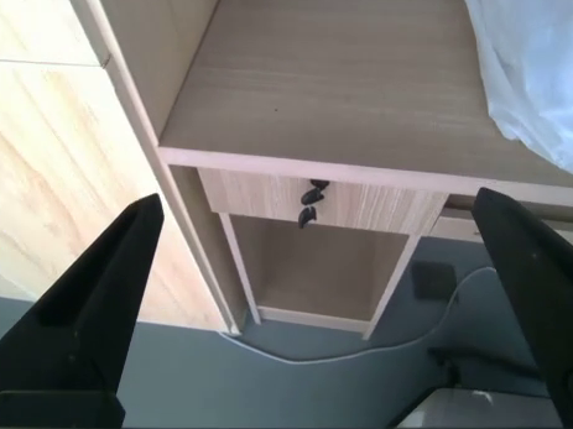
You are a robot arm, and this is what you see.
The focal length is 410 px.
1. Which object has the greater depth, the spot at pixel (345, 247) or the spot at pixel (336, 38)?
The spot at pixel (345, 247).
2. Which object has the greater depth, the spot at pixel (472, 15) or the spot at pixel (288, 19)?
The spot at pixel (288, 19).
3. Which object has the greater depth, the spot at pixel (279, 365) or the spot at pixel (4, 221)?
The spot at pixel (279, 365).
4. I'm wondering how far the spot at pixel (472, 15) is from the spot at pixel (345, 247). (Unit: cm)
63.1 cm.
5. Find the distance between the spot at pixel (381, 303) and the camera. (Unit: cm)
79.1 cm.
